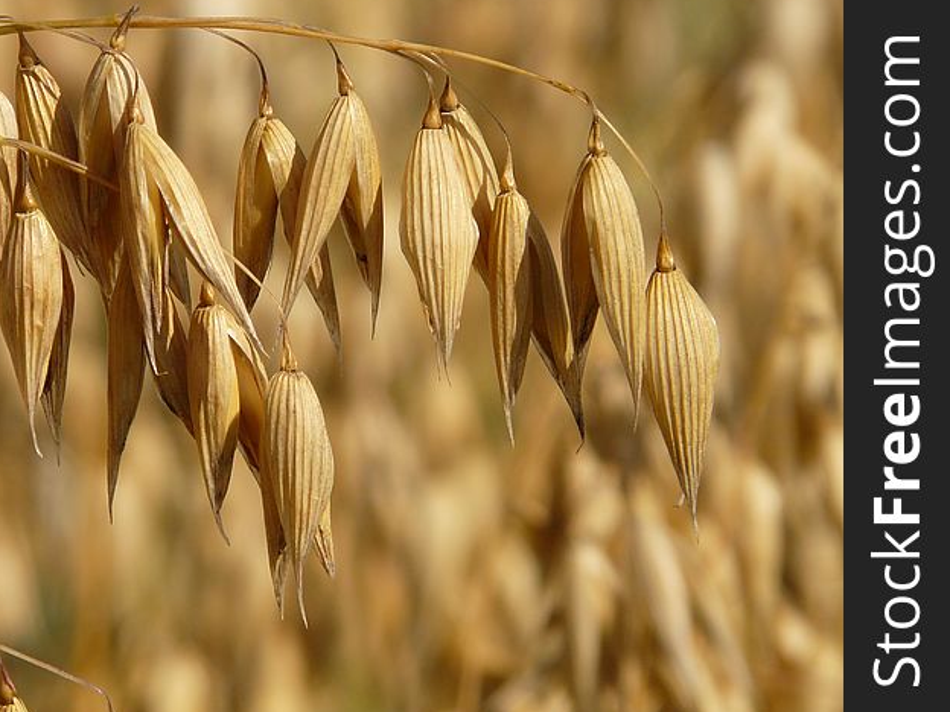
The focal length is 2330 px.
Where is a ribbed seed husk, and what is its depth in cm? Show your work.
Pixel: (679, 368)
Edges: (661, 235), (694, 524)
Size in pixels = sqrt((694 - 661)**2 + (524 - 235)**2) = 291 px
Physical size ~ 2.4 cm
Depth = focal length * physical size / size in pixels = 2330 * 2.4 / 291 = 19.2 cm
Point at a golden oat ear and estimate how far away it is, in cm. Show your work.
Pixel: (29, 294)
Edges: (23, 154), (35, 452)
Size in pixels = sqrt((35 - 23)**2 + (452 - 154)**2) = 298 px
Physical size ~ 2.3 cm
Depth = focal length * physical size / size in pixels = 2330 * 2.3 / 298 = 18.0 cm
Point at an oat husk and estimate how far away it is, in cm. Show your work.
Pixel: (605, 260)
Edges: (592, 123), (635, 416)
Size in pixels = sqrt((635 - 592)**2 + (416 - 123)**2) = 296 px
Physical size ~ 2.4 cm
Depth = focal length * physical size / size in pixels = 2330 * 2.4 / 296 = 18.9 cm
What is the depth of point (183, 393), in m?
0.188
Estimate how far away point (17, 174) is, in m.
0.182
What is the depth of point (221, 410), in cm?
18.3
